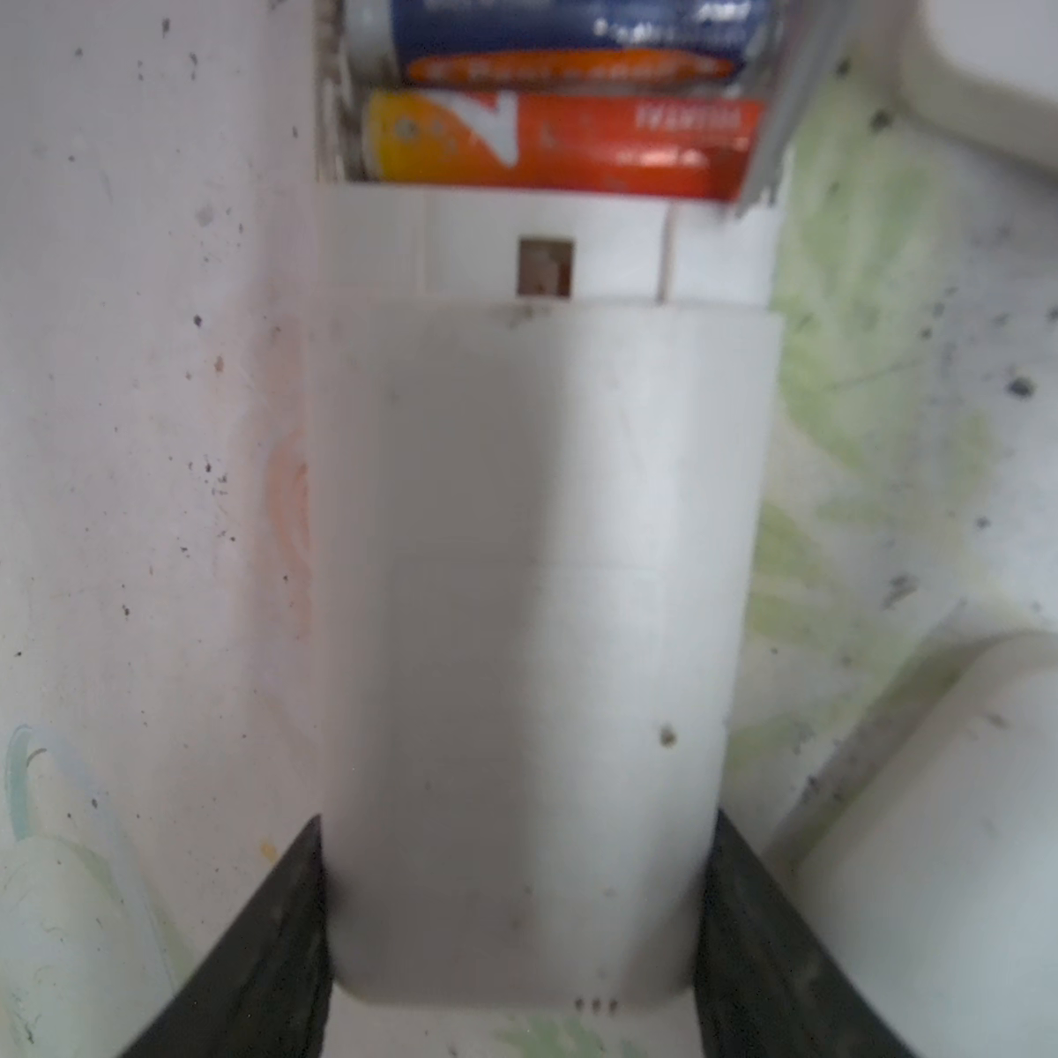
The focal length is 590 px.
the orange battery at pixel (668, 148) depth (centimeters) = 5.9
